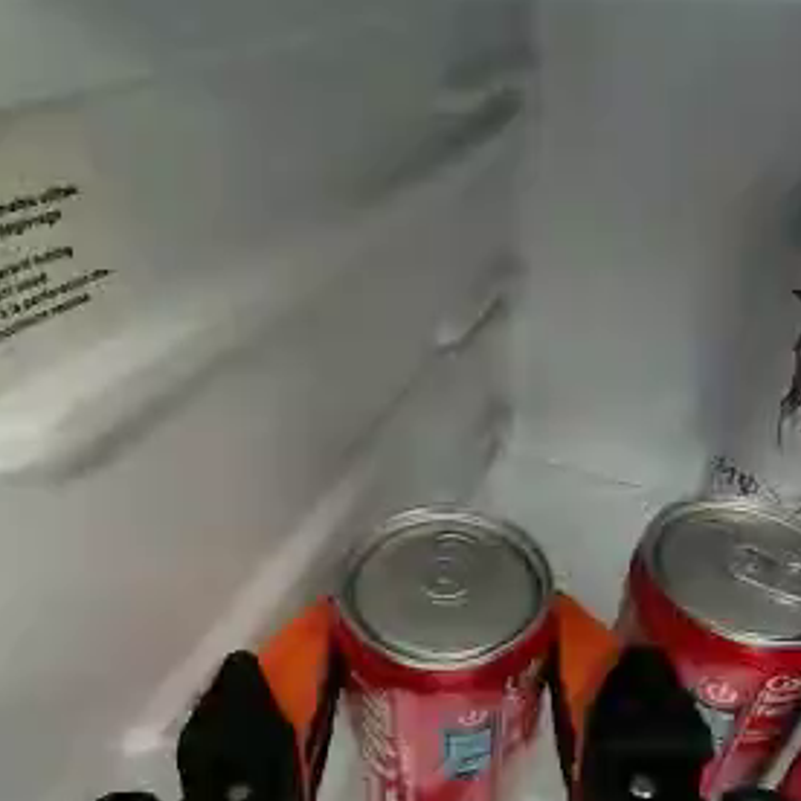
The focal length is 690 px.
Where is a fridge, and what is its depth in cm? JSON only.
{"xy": [44, 201], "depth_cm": 10.9}
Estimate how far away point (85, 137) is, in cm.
11.2
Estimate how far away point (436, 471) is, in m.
0.309
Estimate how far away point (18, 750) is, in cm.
13.5
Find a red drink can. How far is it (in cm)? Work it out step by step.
Position in the image: (741, 593)
Edge pixels: (688, 501), (799, 718)
Apparent span = sqrt((799 - 688)^2 + (718 - 501)^2) = 244 px
Real span ≈ 6.1 cm
Depth = focal length * real span / apparent span = 690 * 6.1 / 244 = 17.2 cm
